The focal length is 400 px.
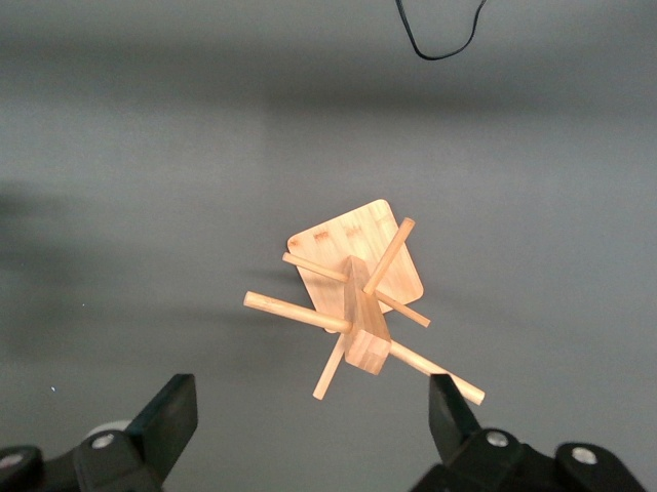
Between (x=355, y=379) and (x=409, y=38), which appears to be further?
(x=355, y=379)

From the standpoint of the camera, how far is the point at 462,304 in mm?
611

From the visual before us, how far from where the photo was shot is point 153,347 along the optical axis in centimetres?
63.3

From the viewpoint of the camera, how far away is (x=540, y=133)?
580 millimetres

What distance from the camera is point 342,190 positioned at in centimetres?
59.8

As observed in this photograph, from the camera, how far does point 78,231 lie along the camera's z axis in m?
0.617

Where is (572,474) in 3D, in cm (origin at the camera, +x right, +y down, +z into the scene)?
(5.5, 5.2, 9.0)

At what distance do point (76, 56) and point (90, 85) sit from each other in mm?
46

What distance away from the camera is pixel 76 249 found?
24.40 inches

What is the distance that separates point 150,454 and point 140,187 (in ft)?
1.863

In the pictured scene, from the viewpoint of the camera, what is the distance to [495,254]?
601 mm

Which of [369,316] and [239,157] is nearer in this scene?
[369,316]

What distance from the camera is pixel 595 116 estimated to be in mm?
575

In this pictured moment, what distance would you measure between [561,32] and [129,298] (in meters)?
0.759

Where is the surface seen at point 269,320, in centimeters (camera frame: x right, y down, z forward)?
(-9.7, 11.4, 62.3)

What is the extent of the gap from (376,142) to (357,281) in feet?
0.891

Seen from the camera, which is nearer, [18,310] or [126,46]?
[126,46]

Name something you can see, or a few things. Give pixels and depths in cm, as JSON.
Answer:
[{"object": "wooden peg rack", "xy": [354, 293], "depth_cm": 34.5}]
